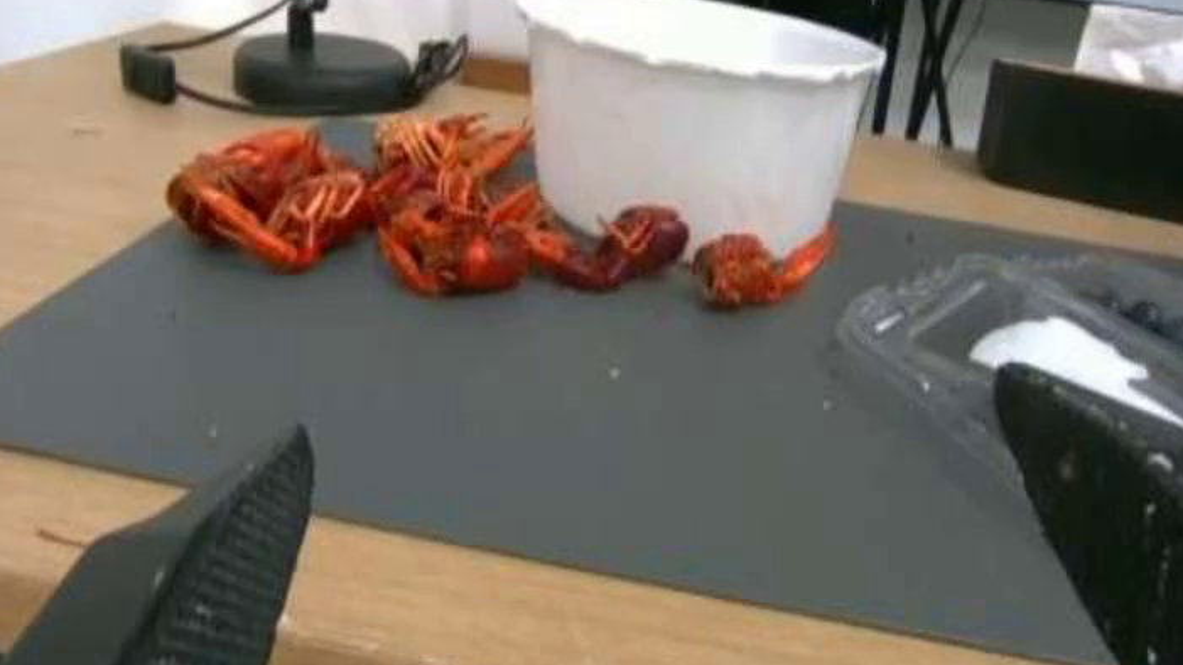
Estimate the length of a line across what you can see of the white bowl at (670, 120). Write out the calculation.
True size ≈ 17.7 cm
Opposite edges: (534, 93), (847, 156)
Size in the image = √((847 - 534)² + (156 - 93)²) = 319 px
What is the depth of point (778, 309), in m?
0.423
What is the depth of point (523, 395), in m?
0.330
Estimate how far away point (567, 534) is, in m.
0.266
